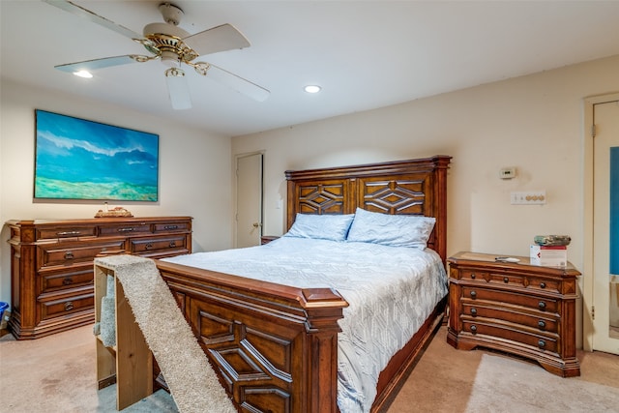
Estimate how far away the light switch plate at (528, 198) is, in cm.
257.2
